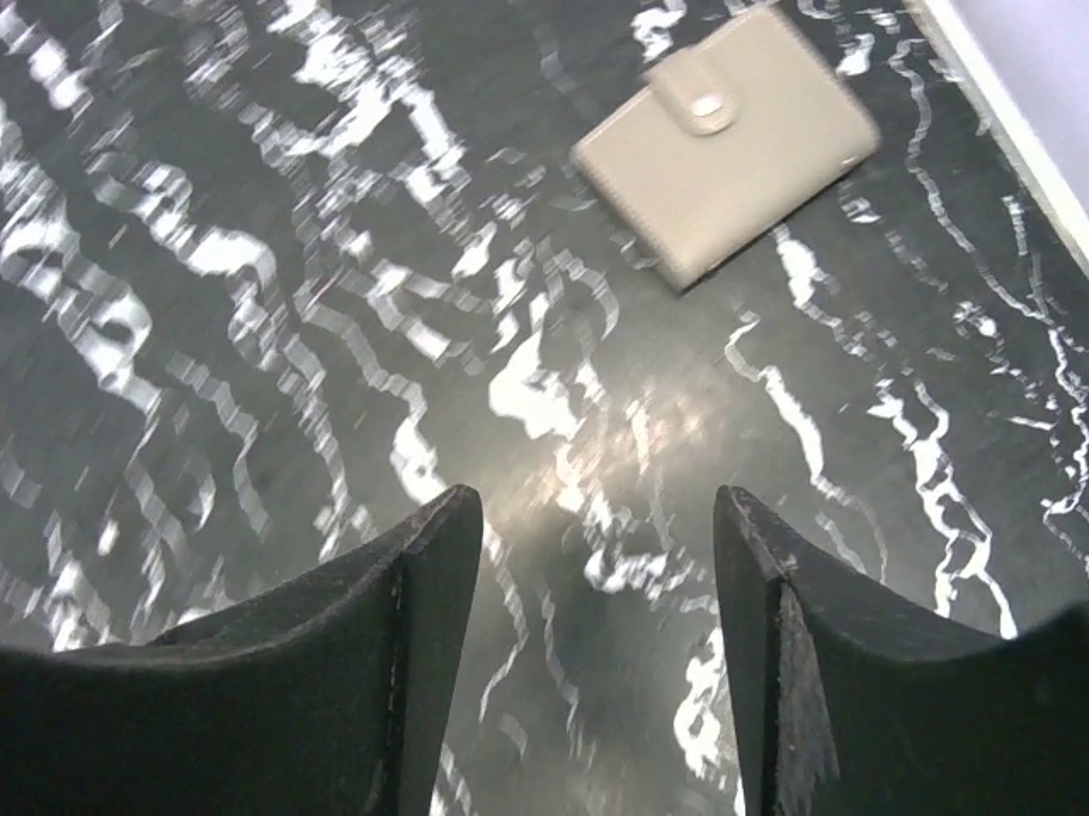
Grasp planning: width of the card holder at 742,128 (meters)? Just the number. 0.106
